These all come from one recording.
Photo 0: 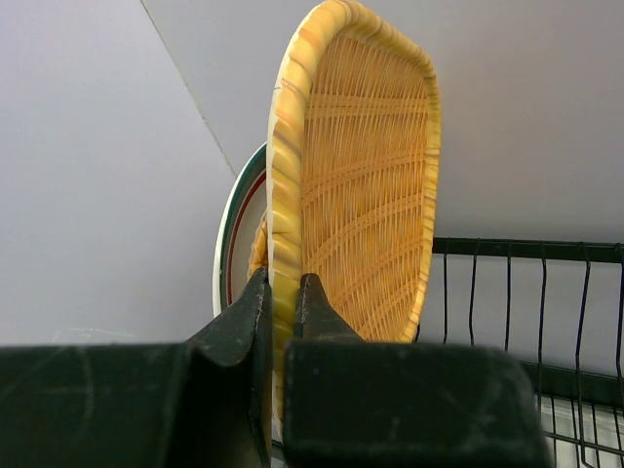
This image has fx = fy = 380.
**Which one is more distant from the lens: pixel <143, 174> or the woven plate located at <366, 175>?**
Pixel <143, 174>, by depth.

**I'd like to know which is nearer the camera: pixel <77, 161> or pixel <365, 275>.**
I'd say pixel <365, 275>.

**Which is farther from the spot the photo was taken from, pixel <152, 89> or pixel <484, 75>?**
That's pixel <152, 89>.

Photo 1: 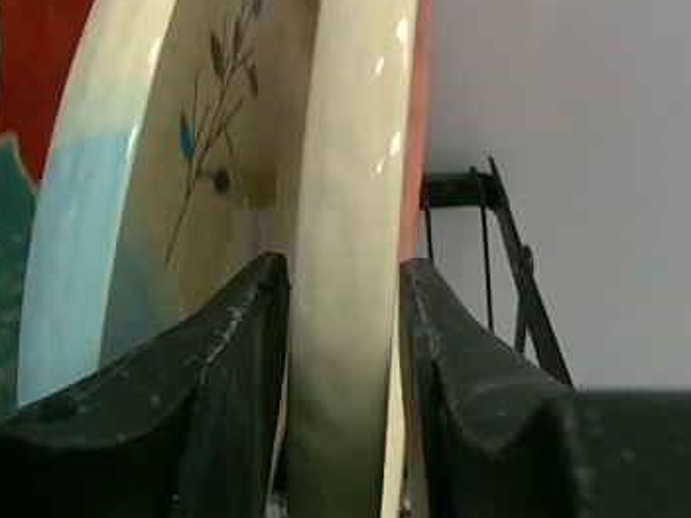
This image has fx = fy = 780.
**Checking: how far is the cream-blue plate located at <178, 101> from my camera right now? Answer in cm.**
Estimated at 13.0 cm.

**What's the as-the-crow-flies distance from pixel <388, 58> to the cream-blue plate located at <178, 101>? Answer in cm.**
roughly 3.7 cm

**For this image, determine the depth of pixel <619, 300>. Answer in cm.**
Maybe 37.8 cm.

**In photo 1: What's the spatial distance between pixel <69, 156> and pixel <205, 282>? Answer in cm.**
About 6.1 cm apart.

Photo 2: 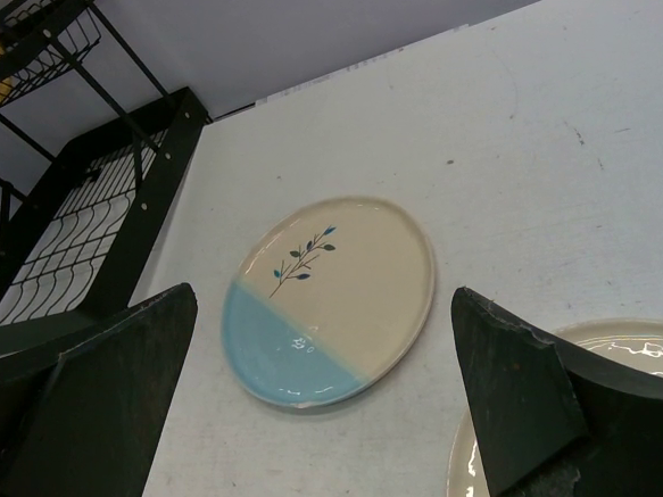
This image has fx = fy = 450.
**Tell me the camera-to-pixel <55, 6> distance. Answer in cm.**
Somewhere near 59.6 cm.

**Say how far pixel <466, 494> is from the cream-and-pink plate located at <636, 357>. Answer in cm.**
approx 13.1 cm

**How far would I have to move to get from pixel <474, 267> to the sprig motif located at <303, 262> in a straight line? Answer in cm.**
My estimate is 16.1 cm.

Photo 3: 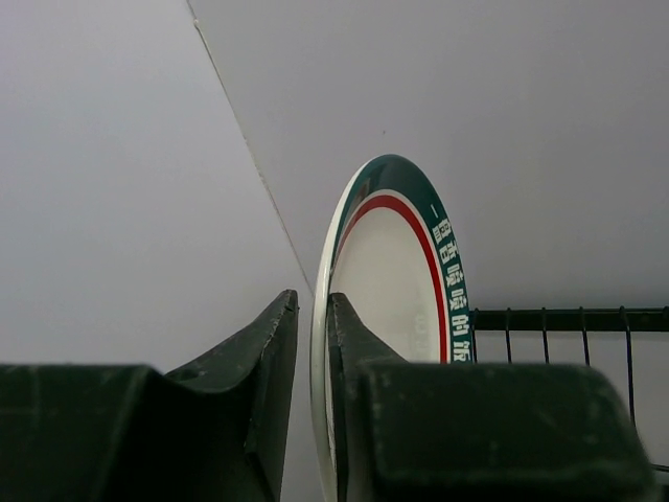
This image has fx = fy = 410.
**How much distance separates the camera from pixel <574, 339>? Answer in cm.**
It's 29.7 cm away.

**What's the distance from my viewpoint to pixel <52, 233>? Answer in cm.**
Roughly 19.8 cm.

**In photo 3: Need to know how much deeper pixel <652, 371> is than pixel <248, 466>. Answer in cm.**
21.7 cm, approximately.

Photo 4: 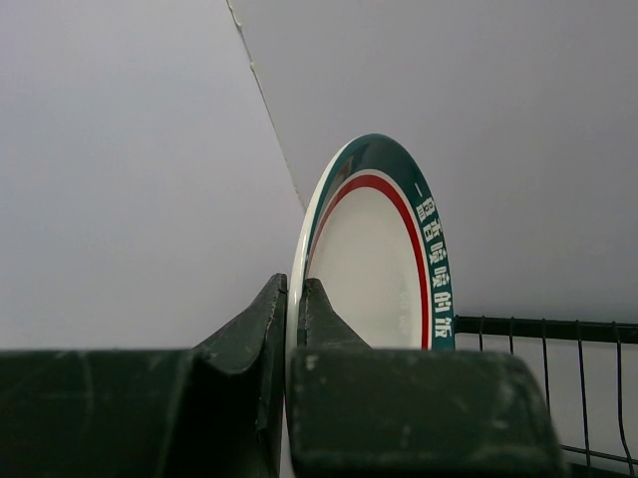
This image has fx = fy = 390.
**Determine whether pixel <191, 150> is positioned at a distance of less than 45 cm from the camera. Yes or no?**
yes

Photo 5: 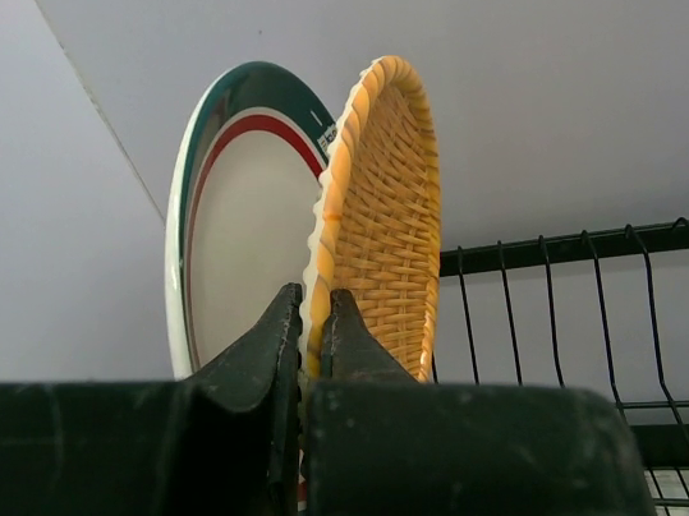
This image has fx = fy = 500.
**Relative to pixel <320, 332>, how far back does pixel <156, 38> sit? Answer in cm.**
13.8 cm, approximately.

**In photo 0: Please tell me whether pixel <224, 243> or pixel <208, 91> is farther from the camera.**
Pixel <208, 91> is further.

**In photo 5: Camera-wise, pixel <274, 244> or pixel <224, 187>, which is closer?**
Pixel <224, 187>, by the look of it.

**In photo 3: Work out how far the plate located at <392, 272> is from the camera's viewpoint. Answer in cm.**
Estimated at 20.0 cm.

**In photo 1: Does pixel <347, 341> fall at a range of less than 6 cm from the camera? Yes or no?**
no

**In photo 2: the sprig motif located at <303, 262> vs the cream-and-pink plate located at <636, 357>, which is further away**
The sprig motif, I'd say.

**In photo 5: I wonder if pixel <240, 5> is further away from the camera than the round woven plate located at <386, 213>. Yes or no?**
yes

